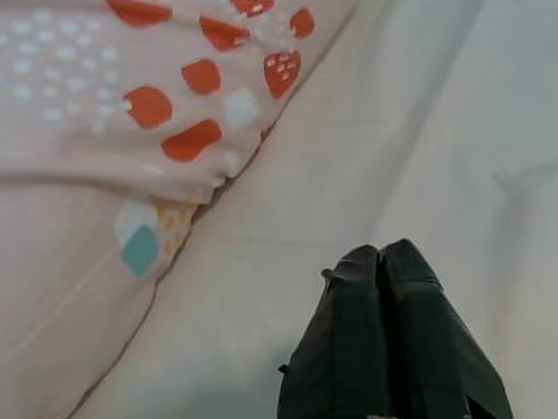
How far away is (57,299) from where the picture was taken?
0.220 meters

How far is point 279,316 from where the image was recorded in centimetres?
25.4

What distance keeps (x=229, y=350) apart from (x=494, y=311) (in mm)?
123

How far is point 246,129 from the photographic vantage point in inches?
12.20

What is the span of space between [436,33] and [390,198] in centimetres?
19.8

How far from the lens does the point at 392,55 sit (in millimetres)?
411

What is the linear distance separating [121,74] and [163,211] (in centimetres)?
6.8

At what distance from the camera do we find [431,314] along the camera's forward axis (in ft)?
0.250

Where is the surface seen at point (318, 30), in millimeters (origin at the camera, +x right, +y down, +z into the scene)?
(27, -124, 364)

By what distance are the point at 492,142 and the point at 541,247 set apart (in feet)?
0.287

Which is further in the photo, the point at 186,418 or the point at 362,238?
the point at 362,238

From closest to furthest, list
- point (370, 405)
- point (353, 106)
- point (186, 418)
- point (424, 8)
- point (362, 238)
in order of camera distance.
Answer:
1. point (370, 405)
2. point (186, 418)
3. point (362, 238)
4. point (353, 106)
5. point (424, 8)

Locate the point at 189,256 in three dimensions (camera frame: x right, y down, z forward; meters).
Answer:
(-0.048, 0.026, 0.292)

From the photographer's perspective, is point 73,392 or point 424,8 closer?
point 73,392

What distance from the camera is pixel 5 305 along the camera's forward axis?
0.204 meters

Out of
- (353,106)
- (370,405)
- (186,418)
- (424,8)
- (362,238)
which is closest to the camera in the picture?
(370,405)

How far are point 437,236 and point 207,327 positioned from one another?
12.6 centimetres

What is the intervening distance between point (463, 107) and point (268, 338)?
0.210 metres

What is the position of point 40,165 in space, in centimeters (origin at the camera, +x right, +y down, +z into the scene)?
(-9.4, -1.7, 21.8)

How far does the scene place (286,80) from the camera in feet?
1.121

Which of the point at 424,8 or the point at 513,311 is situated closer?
the point at 513,311

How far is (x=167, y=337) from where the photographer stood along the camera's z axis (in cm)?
25.6

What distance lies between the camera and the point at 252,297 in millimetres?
265
